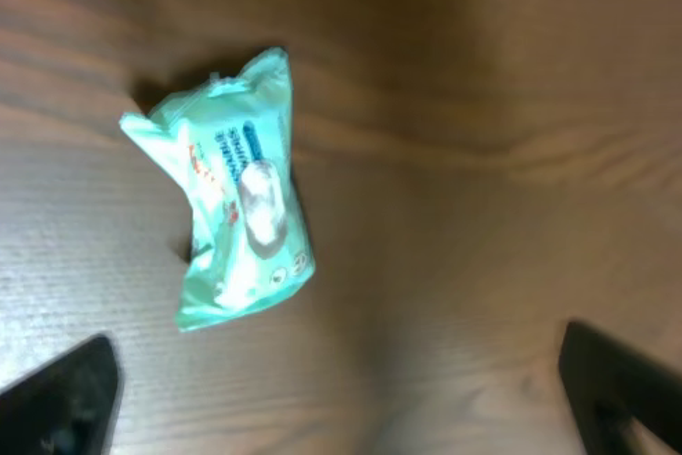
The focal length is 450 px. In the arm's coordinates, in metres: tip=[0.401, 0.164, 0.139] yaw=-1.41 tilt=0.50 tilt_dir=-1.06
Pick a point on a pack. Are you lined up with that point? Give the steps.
Pack: at (238, 192)
Spot straight below the gripper: (206, 219)
Gap right in the image ≈ 0.012 m
Gap up in the image ≈ 0.013 m
Image right, in the arm's axes = (cos(yaw), sin(yaw)) = (cos(-1.41), sin(-1.41)) = (0.160, -0.987)
Image up, in the arm's axes = (-sin(yaw), cos(yaw)) = (0.987, 0.160)
Move = gap right · image right + gap up · image up = 0.012 · (0.160, -0.987) + 0.013 · (0.987, 0.160) = (0.015, -0.010) m
New position = tip + move = (0.401, 0.164) + (0.015, -0.010) = (0.416, 0.154) m
Length of the move = √(0.015² + (-0.010)²) = 0.018 m
Lined up (within 0.02 m)? 0.018 < 0.02, so yes
